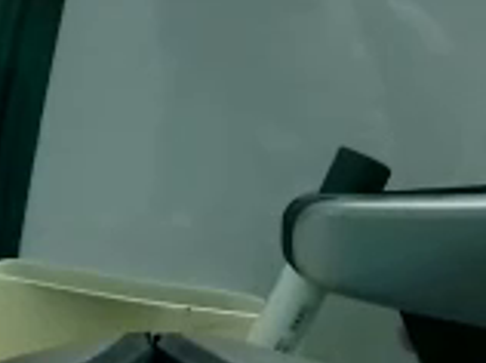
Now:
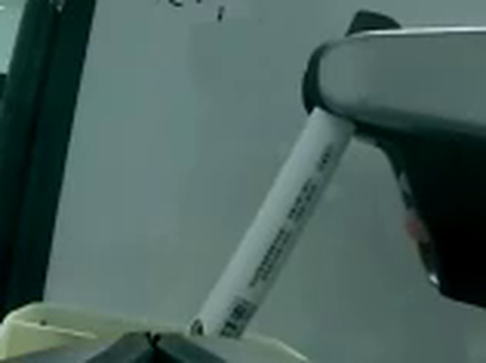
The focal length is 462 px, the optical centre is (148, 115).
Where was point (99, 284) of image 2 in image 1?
[76, 239]
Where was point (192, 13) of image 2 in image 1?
out of view
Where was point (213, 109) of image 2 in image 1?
[193, 65]
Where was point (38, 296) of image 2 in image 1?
[13, 252]
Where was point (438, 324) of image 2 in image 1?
hidden
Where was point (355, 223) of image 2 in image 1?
hidden
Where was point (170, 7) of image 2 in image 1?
out of view
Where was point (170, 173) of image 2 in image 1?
[149, 129]
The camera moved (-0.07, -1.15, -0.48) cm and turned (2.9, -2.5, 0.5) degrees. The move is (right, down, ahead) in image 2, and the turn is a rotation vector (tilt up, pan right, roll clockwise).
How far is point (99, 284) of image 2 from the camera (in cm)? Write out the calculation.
In image 1: (76, 239)
Lens distortion: too large to triangulate
Depth ~ 22.8 cm
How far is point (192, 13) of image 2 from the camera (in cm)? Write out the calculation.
In image 1: out of view, so can't triangulate
Depth ~ 27.6 cm
